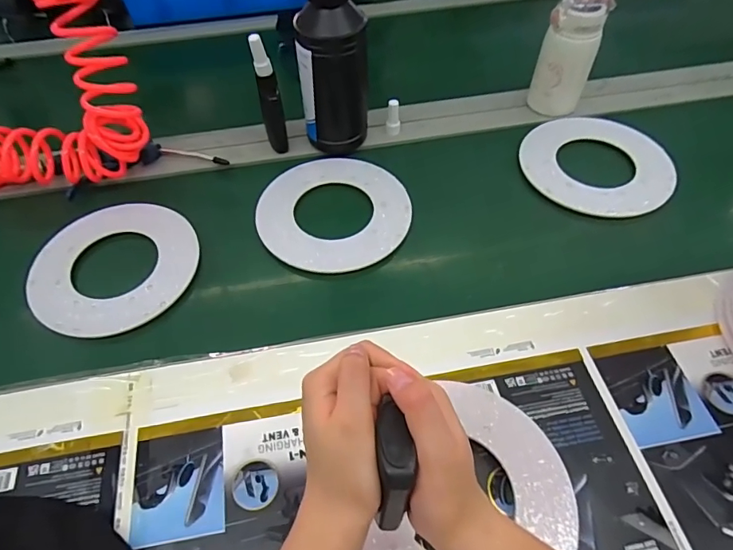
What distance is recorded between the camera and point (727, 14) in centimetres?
111.7

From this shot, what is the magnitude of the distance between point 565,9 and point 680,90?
0.259m

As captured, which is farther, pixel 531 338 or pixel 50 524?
pixel 531 338

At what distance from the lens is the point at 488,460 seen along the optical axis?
0.431 meters

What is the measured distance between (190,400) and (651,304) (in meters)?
0.484

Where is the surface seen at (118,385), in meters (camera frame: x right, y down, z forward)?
(-0.248, 0.110, 0.471)

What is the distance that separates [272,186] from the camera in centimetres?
63.1

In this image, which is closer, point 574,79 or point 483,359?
point 483,359

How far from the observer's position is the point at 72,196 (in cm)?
61.6

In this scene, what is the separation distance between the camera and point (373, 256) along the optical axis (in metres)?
0.570

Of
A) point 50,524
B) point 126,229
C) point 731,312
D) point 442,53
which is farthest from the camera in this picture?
point 442,53

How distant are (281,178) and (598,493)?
1.630 ft

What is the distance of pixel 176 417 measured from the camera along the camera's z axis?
1.487ft

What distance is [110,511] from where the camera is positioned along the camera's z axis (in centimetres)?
40.6

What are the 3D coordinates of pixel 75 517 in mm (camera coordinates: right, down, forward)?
(-240, 200, 388)

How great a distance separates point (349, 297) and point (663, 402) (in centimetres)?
32.8

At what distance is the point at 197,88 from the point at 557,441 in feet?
4.160

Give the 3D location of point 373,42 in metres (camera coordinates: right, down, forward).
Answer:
(0.013, -0.500, 1.037)

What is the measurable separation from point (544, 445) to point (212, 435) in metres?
0.299

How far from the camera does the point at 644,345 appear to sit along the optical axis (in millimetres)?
500

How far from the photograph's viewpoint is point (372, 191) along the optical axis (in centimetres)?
62.7

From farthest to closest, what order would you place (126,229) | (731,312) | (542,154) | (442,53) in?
(442,53)
(542,154)
(126,229)
(731,312)
